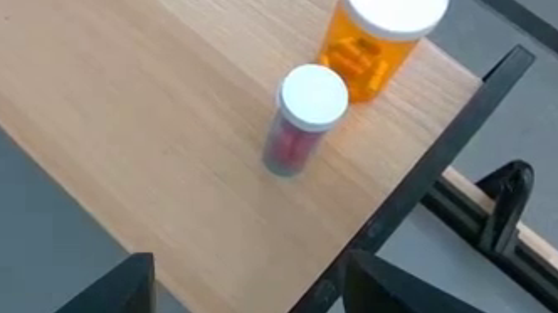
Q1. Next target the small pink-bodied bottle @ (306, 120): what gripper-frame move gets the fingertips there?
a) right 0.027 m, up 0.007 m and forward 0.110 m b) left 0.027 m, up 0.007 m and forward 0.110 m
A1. a

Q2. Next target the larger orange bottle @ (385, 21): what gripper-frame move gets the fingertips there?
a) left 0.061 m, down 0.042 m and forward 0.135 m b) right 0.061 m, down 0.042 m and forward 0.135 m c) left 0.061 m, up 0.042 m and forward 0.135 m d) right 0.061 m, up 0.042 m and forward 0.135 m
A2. d

